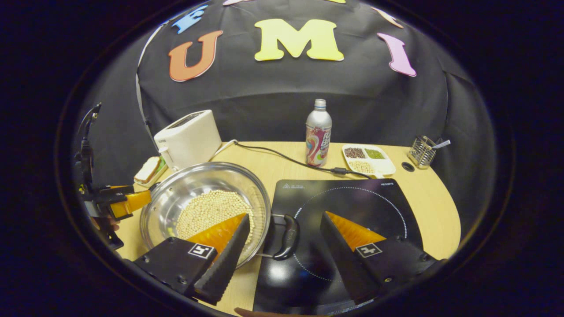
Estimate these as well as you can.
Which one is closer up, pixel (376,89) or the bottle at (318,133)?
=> the bottle at (318,133)
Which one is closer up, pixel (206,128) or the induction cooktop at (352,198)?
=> the induction cooktop at (352,198)
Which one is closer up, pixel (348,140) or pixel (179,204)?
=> pixel (179,204)
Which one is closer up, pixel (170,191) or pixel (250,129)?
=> pixel (170,191)
